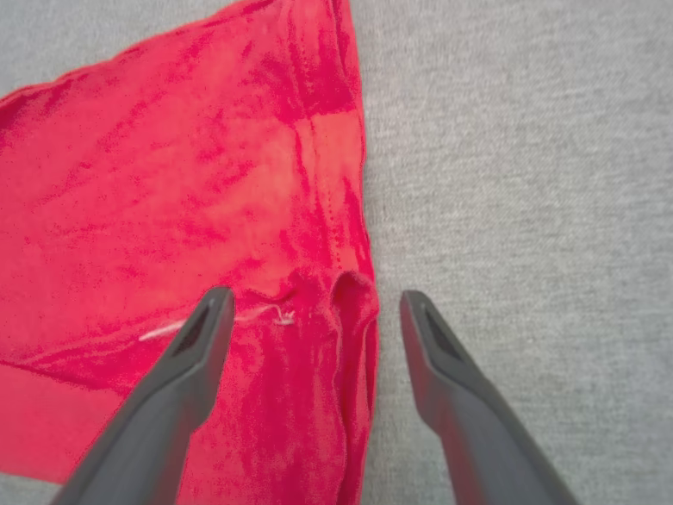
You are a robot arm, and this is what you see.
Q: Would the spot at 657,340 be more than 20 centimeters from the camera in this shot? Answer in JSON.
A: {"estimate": false}
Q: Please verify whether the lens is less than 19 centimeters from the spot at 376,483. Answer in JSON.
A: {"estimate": true}
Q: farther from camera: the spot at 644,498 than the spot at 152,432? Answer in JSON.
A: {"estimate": true}
